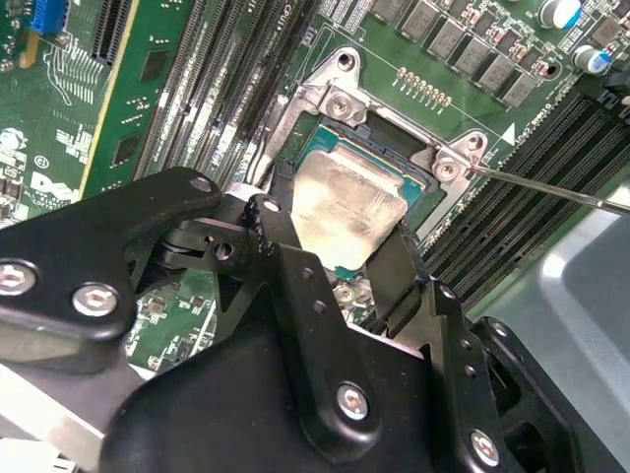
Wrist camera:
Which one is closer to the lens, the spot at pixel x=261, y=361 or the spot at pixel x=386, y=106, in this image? spot at pixel x=261, y=361
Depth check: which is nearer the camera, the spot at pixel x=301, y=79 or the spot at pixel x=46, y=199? spot at pixel x=301, y=79
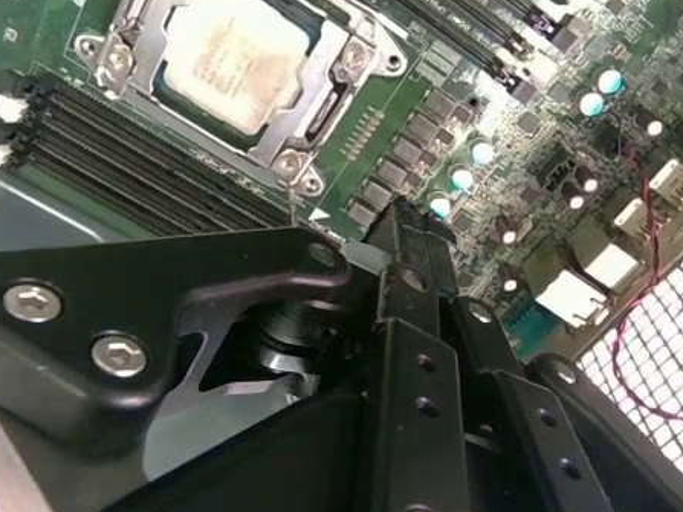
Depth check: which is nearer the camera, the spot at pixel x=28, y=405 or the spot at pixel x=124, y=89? spot at pixel x=28, y=405
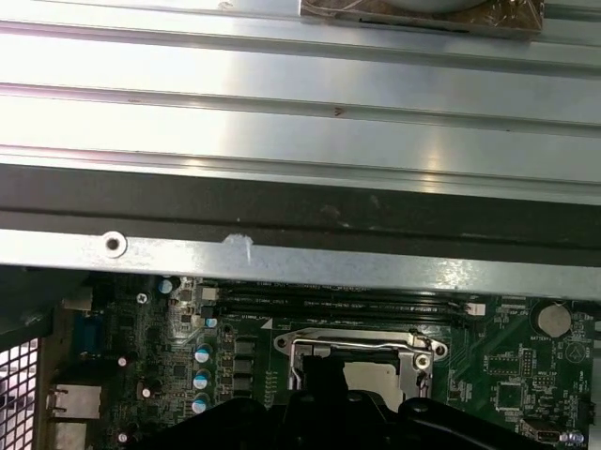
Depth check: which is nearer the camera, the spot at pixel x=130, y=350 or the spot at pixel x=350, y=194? spot at pixel x=350, y=194
